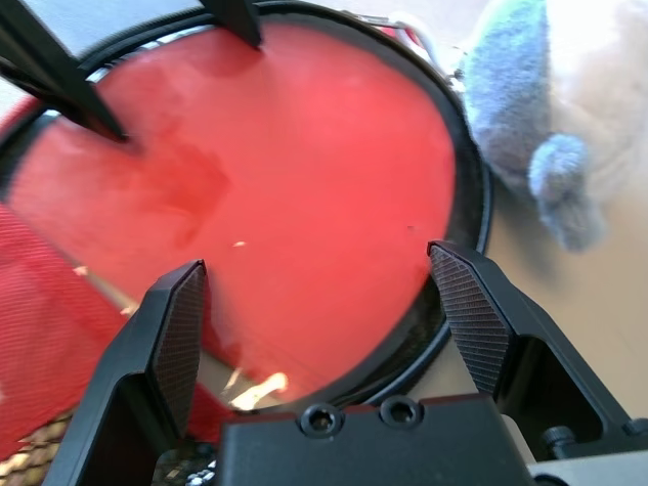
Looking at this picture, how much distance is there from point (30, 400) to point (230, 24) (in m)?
0.17

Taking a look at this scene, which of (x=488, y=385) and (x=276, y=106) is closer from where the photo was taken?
(x=488, y=385)

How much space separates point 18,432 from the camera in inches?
4.63

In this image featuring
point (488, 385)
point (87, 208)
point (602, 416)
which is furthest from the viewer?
point (87, 208)

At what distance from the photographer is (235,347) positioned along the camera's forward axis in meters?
0.14

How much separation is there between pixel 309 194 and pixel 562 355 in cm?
10.8

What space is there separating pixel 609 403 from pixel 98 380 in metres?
0.09

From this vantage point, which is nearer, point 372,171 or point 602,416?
point 602,416

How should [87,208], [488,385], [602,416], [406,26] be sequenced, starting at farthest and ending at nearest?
[406,26]
[87,208]
[488,385]
[602,416]

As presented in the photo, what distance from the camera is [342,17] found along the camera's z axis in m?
0.20

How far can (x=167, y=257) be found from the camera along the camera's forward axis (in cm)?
14.4

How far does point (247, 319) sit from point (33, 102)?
123mm

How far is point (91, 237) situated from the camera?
0.471 feet

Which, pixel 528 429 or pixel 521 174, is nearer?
pixel 528 429

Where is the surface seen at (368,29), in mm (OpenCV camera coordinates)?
(21, -105, 196)

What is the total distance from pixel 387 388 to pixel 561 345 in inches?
2.35

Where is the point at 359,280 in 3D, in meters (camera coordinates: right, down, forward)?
(0.013, 0.014, 0.151)

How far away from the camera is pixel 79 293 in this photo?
5.22 inches

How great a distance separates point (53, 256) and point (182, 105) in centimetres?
7.8

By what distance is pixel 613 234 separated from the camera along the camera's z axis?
175 millimetres

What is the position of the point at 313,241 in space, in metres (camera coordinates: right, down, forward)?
(-0.004, 0.000, 0.154)

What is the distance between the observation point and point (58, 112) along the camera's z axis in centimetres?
15.6

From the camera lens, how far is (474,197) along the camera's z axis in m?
0.17
